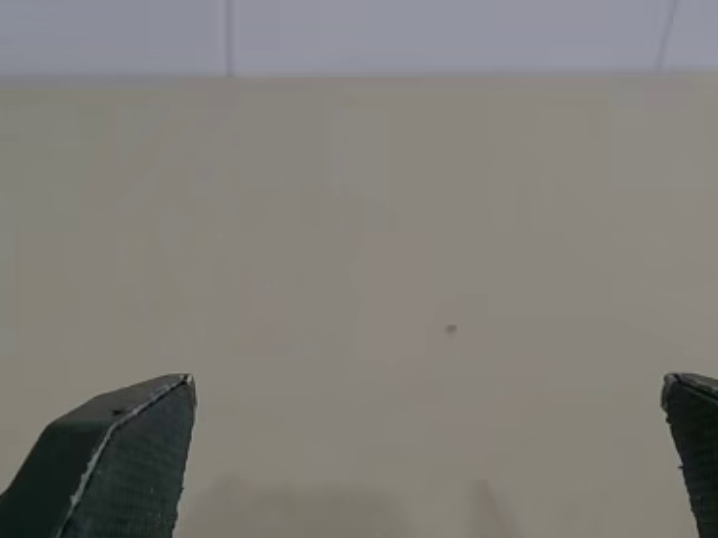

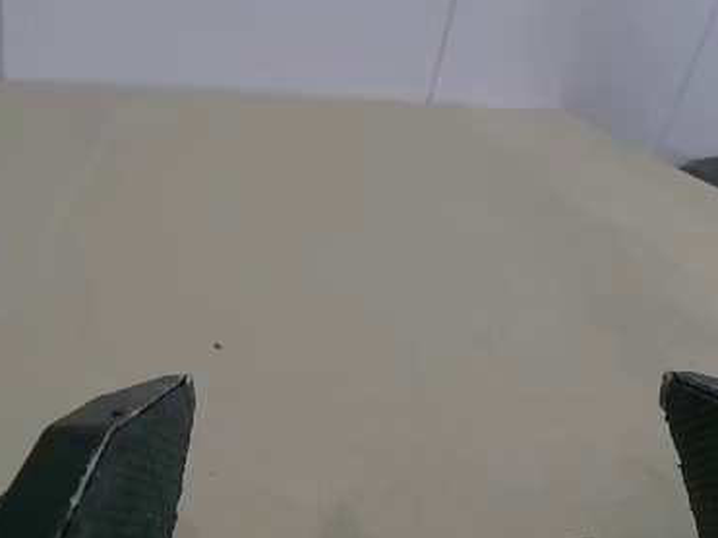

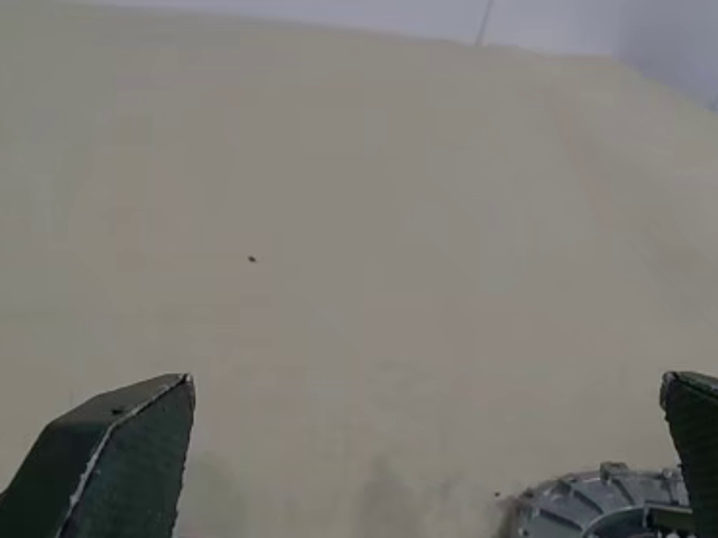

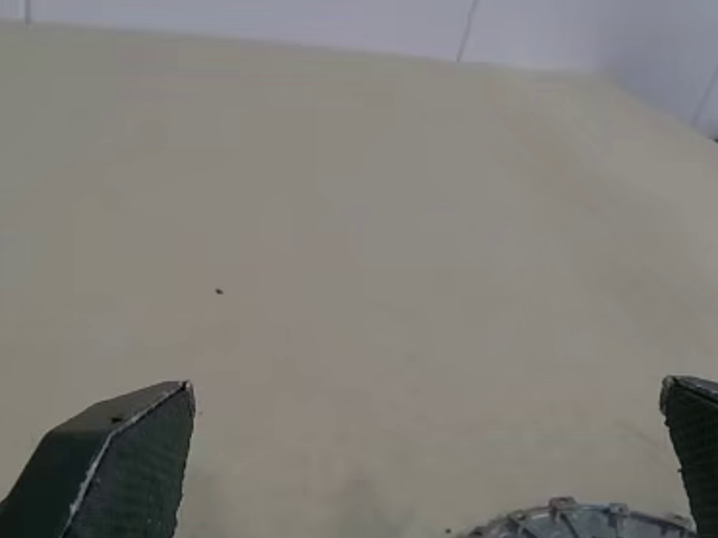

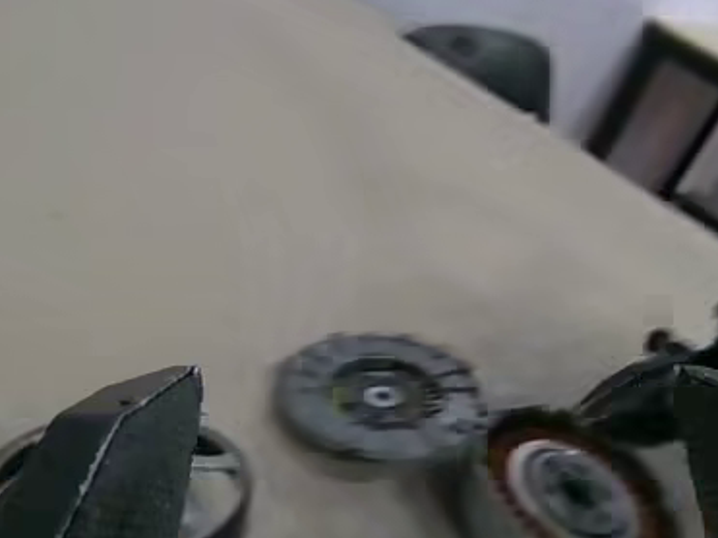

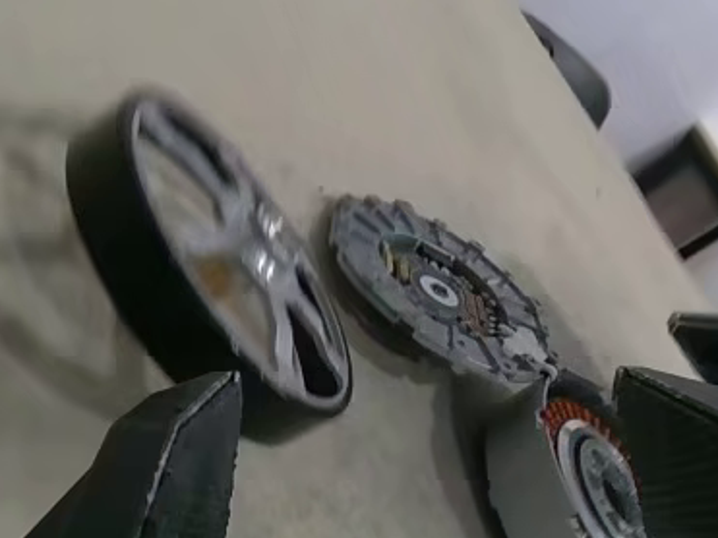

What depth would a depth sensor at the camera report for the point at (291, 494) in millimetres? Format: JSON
{"estimate_mm": 167}
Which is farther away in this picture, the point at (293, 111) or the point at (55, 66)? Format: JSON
{"estimate": "point at (293, 111)"}
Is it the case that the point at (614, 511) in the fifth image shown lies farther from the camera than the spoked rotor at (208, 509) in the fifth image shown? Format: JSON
{"estimate": true}
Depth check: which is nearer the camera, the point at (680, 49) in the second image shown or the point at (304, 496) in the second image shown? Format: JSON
{"estimate": "point at (304, 496) in the second image shown"}
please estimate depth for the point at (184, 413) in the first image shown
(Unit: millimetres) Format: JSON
{"estimate_mm": 100}
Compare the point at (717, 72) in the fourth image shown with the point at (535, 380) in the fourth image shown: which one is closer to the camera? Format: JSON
{"estimate": "point at (535, 380) in the fourth image shown"}
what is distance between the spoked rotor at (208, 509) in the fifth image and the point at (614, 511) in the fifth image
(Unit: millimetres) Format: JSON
{"estimate_mm": 149}
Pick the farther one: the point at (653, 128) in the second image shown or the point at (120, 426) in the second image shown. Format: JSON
{"estimate": "point at (653, 128) in the second image shown"}
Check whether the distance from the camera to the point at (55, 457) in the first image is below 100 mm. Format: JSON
{"estimate": true}
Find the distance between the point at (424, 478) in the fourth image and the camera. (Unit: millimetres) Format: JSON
{"estimate_mm": 232}
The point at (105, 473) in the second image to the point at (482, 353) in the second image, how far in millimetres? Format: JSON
{"estimate_mm": 269}
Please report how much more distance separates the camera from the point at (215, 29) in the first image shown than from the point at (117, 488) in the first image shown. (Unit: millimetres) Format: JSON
{"estimate_mm": 458}
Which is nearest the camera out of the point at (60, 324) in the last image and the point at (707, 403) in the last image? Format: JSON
{"estimate": "point at (707, 403) in the last image"}
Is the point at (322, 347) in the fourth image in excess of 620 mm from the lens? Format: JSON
{"estimate": false}
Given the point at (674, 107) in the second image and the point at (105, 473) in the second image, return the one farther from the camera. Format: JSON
{"estimate": "point at (674, 107) in the second image"}
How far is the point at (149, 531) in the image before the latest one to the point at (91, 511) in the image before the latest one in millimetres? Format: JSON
{"estimate_mm": 17}
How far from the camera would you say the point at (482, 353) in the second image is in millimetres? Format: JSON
{"estimate_mm": 327}
